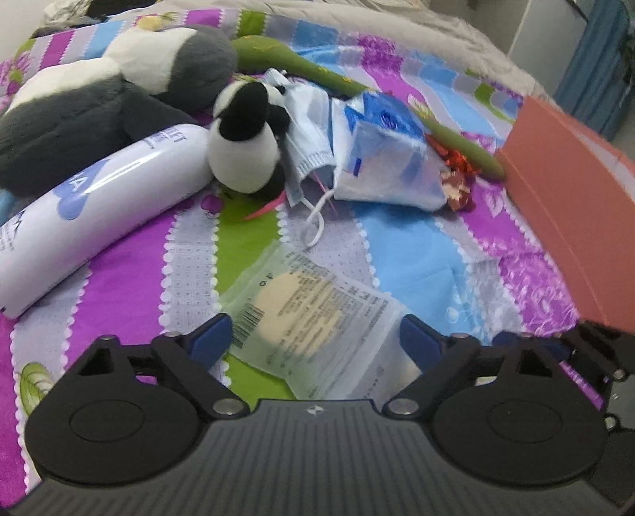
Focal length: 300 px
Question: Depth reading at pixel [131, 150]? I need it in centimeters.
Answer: Its depth is about 17.3 cm.

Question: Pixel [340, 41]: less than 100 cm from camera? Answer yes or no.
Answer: yes

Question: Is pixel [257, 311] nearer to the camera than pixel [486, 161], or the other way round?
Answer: Closer: pixel [257, 311]

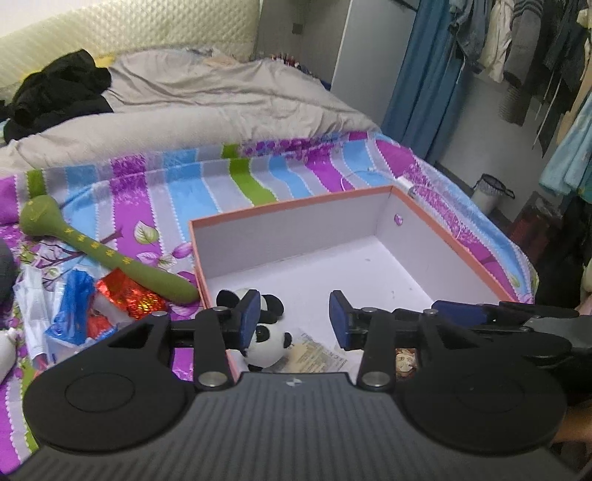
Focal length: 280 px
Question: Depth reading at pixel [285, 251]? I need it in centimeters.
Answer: Its depth is about 43.1 cm.

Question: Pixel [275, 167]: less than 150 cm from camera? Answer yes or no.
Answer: yes

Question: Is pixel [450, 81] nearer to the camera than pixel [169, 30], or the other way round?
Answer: Closer: pixel [169, 30]

